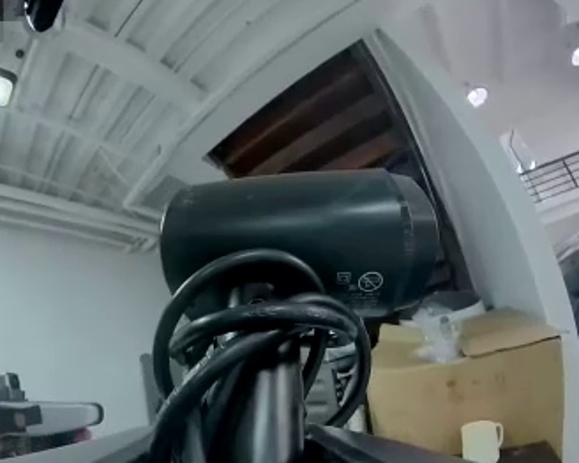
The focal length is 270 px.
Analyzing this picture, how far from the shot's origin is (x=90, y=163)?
179.6 centimetres

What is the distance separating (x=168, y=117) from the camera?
1737 mm

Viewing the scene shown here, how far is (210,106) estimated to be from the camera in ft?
5.032

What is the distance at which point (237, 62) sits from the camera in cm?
149.0

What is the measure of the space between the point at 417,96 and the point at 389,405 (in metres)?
1.564

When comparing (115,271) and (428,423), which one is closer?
(428,423)

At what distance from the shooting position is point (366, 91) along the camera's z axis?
1725 millimetres

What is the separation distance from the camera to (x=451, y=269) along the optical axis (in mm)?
2298

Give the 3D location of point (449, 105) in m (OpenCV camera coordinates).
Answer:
(0.645, -0.526, 1.017)

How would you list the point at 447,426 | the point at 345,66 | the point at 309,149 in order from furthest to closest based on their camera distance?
1. the point at 309,149
2. the point at 345,66
3. the point at 447,426

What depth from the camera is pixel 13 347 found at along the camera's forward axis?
3.826 ft

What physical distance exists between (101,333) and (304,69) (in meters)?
2.418

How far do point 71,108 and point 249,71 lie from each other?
116.0 centimetres

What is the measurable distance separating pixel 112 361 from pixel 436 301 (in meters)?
2.449

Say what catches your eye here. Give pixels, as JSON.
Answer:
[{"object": "black hair dryer", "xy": [297, 239]}]

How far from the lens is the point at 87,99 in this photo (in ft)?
4.552

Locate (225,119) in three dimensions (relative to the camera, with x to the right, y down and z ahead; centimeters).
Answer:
(-38.5, -71.6, 164.5)

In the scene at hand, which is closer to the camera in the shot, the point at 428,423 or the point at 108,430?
the point at 428,423
